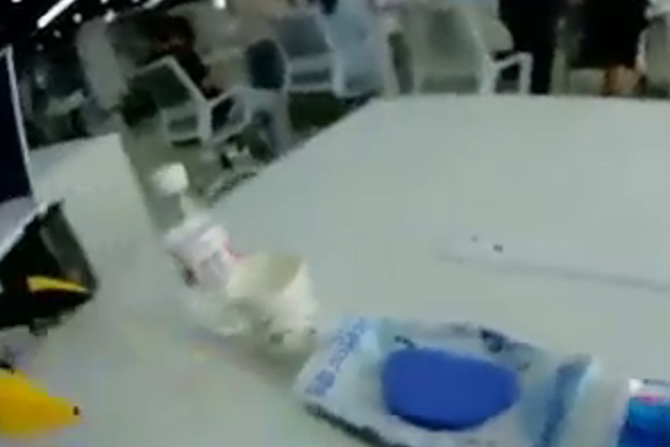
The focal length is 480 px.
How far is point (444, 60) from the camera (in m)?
2.356
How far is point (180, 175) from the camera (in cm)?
40.1
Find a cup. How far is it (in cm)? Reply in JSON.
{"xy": [271, 291], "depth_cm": 37.6}
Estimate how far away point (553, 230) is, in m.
0.507
